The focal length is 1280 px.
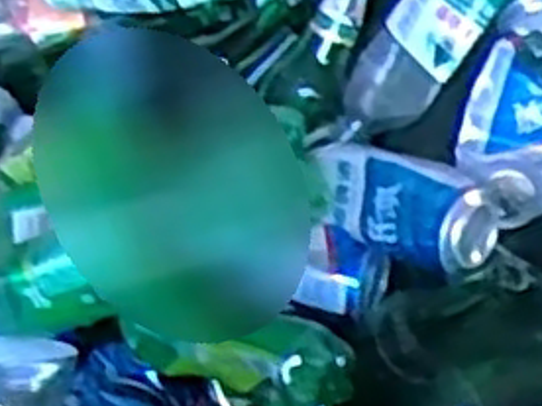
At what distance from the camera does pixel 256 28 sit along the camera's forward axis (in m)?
1.094

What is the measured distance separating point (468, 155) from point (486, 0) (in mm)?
119

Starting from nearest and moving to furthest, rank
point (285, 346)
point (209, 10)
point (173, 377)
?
point (285, 346), point (173, 377), point (209, 10)

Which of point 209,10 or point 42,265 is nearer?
point 42,265

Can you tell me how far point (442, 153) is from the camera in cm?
97.5

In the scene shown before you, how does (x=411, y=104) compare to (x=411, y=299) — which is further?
(x=411, y=104)

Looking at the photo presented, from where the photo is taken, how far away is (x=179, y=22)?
3.703 feet

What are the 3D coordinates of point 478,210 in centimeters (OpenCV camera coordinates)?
(14.4, 0.5, 88.7)

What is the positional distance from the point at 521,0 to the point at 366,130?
15.7 cm

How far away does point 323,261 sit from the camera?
946 mm

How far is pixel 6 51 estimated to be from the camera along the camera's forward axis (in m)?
1.246

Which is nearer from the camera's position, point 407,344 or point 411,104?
point 407,344

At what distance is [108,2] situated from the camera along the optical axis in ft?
3.756

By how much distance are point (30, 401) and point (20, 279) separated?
0.337 feet

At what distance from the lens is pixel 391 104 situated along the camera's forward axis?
3.354 ft

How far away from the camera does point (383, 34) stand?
3.340 feet

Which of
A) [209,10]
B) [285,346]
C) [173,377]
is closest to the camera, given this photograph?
[285,346]

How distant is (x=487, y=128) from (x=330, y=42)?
13.8 cm

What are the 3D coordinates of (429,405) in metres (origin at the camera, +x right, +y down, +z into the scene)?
(0.113, 0.146, 0.916)

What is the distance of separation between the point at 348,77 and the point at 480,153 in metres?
0.121

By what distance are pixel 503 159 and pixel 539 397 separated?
0.186m

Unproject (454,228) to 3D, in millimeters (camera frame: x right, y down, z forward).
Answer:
(127, 18, 885)

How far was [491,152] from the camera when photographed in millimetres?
981
